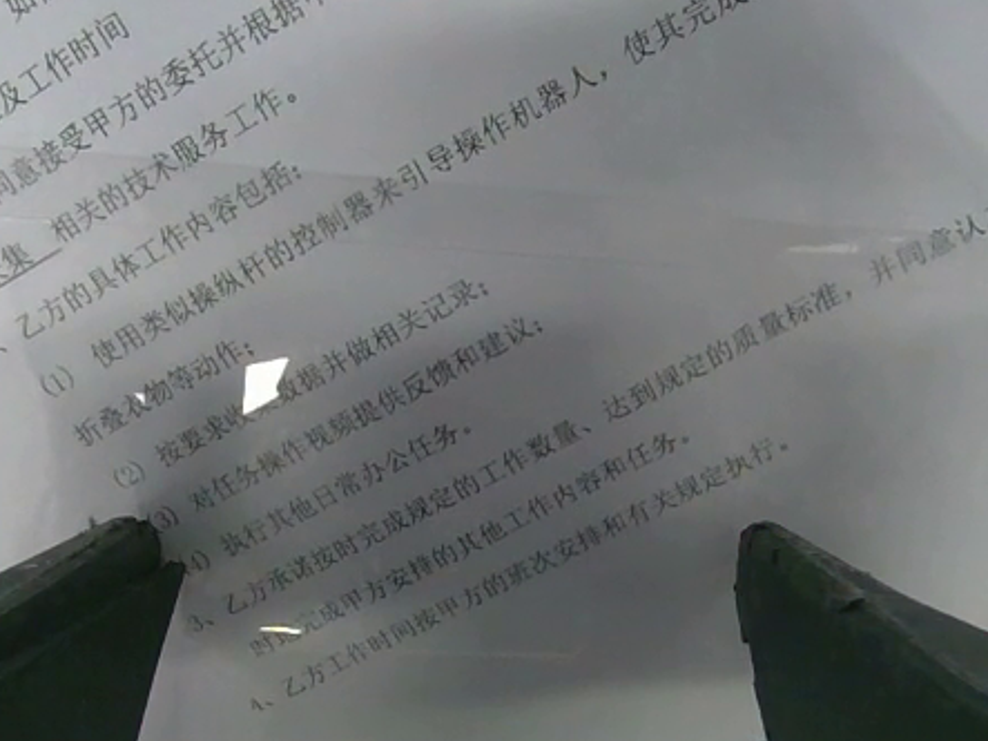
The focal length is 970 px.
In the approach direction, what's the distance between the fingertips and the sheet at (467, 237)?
~2.6 cm

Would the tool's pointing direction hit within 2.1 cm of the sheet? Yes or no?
no

